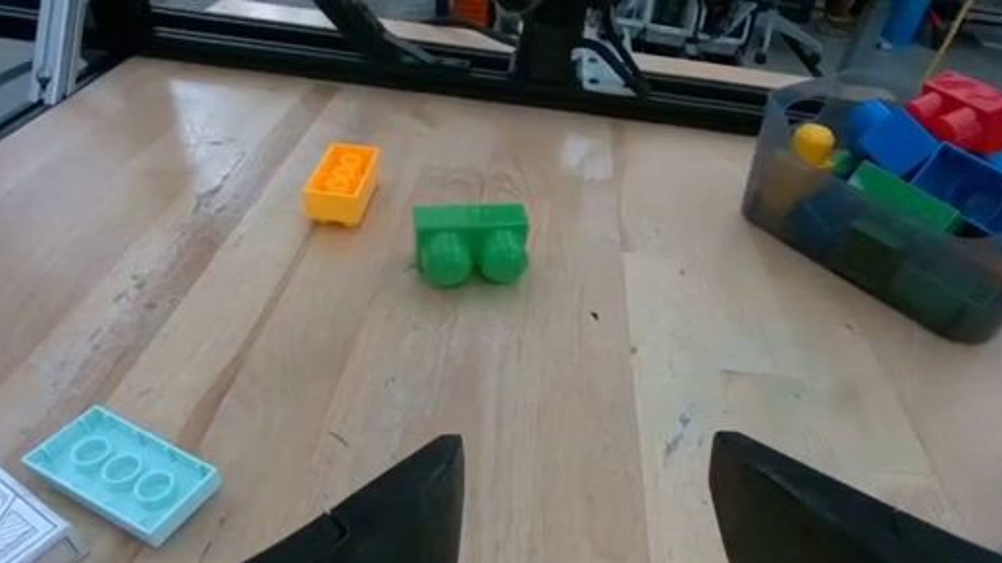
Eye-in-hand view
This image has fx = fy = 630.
Input: If a sheet slid horizontally across the camera's lens and covered the orange block at (x=340, y=184) before the teal block at (x=120, y=473), which side did it come in from, left or right?
Output: right
Input: With a depth crop keeping only points closer than some threshold, which of the teal block at (x=120, y=473) or the green block at (x=471, y=243) could be kept while the other is removed?
Output: the teal block
Input: If the photo were a map with north at the top, would the teal block at (x=120, y=473) be north of the green block at (x=471, y=243)?
Output: no
Input: Suppose wrapping paper unrolled sideways across the frame reached the orange block at (x=340, y=184) first and the teal block at (x=120, y=473) second. Which edge, right or left, did it start at?
Output: right
